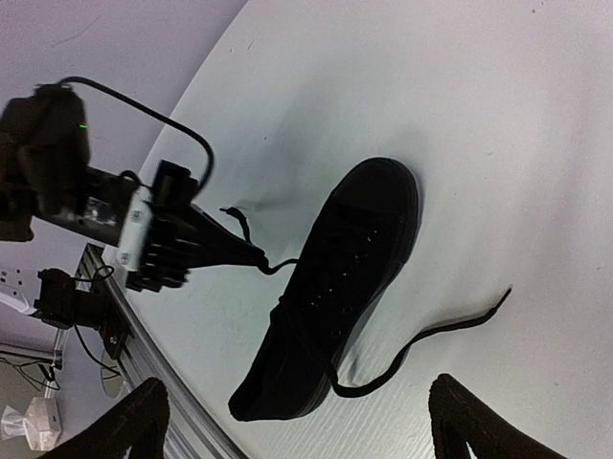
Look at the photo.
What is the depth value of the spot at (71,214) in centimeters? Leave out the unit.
21.1
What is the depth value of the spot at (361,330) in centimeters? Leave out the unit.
27.2
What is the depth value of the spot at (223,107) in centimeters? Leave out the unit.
51.9
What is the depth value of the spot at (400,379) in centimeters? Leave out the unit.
23.9
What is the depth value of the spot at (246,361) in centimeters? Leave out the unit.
33.1
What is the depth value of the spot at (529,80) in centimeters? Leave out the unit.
24.3
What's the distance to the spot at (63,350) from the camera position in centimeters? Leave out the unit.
62.0
